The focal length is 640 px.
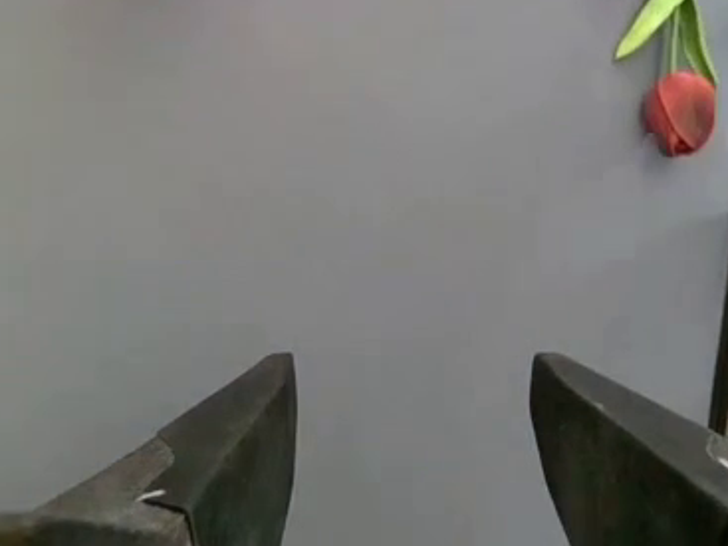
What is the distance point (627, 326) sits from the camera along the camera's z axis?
32.7 centimetres

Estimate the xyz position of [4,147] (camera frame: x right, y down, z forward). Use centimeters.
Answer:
(-10.9, -3.8, 19.3)

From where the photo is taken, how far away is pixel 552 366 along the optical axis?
0.329ft

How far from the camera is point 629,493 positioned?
7.5cm

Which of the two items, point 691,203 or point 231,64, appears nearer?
point 231,64

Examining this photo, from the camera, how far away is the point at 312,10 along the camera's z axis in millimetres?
254

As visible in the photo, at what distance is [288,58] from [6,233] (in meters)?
0.119

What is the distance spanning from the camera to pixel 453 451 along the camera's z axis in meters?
0.263

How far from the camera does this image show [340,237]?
0.815 ft

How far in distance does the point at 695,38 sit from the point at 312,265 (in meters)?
0.285

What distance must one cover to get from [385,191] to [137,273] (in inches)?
4.08

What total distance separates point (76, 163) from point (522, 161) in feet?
0.638

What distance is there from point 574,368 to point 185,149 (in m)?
0.164

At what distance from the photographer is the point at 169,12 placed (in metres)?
0.224

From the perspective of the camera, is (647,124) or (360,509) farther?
(647,124)

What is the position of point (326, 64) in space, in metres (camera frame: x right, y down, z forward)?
(-0.015, -0.082, 0.254)

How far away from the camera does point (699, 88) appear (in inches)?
13.17

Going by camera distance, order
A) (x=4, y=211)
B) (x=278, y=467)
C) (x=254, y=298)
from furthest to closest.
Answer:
1. (x=254, y=298)
2. (x=4, y=211)
3. (x=278, y=467)

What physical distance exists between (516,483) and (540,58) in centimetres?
20.1

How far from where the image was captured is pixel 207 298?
0.219m

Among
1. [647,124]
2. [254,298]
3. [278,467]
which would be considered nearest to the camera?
[278,467]

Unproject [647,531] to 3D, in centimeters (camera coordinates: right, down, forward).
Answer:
(3.2, 2.9, 7.1)

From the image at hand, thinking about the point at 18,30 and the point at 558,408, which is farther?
the point at 18,30
